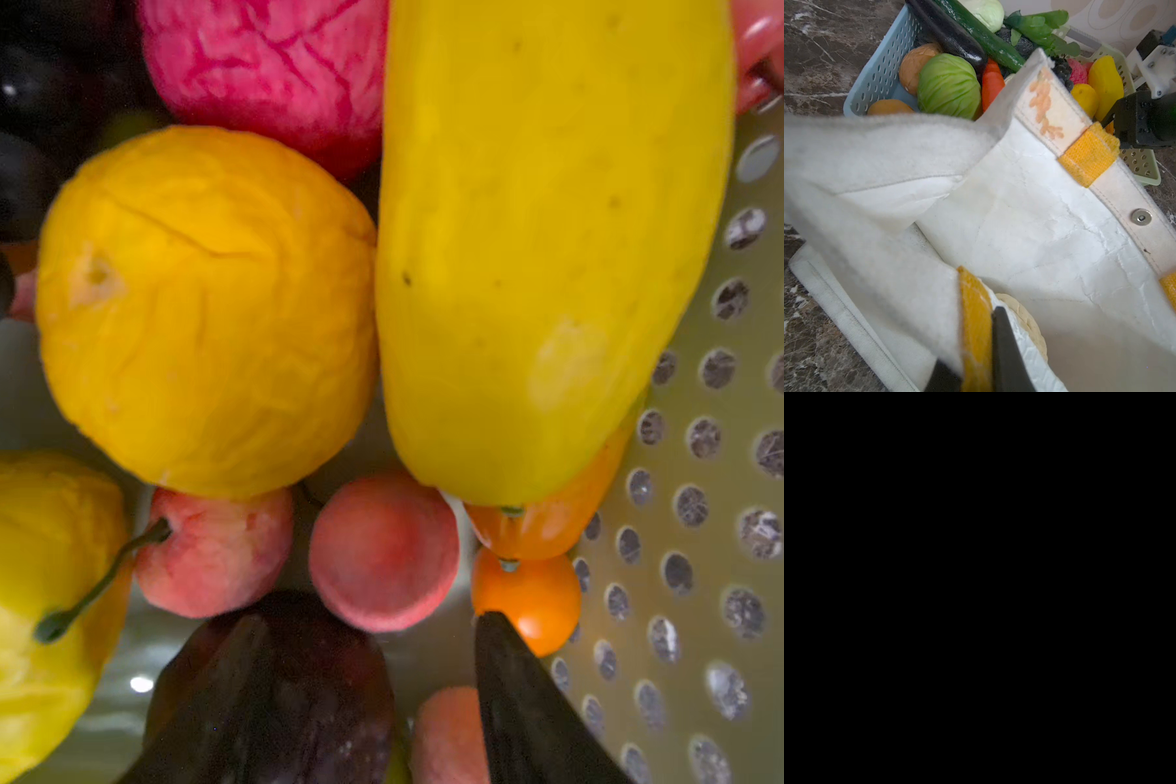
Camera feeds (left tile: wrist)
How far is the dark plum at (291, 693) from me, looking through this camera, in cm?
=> From the lens, the dark plum at (291, 693) is about 9.4 centimetres away.
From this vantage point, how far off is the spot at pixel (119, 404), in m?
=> The camera is separated from the spot at pixel (119, 404) by 0.069 metres.
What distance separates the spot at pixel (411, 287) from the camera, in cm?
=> From where the picture was taken, the spot at pixel (411, 287) is about 6.4 centimetres away.
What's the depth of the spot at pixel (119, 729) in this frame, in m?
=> From where the picture was taken, the spot at pixel (119, 729) is about 0.136 metres away.
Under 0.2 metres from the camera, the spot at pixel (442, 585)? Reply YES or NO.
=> YES
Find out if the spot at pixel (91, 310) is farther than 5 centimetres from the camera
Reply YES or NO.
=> YES
